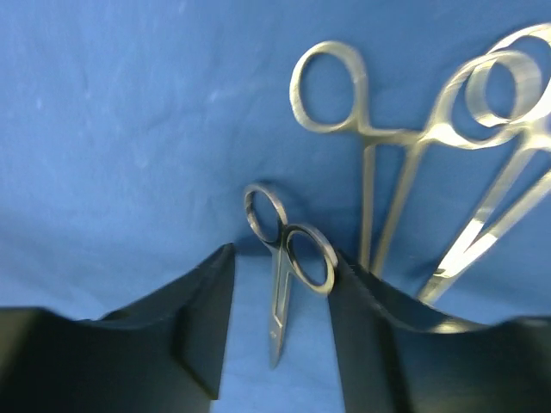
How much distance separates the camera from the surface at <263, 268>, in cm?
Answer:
16.1 cm
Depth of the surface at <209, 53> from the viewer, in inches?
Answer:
4.6 in
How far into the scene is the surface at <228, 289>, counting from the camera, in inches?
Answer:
5.0 in
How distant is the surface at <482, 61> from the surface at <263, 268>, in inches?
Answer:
4.6 in
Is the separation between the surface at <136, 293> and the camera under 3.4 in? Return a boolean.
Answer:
false
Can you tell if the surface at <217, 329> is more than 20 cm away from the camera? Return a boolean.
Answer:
false
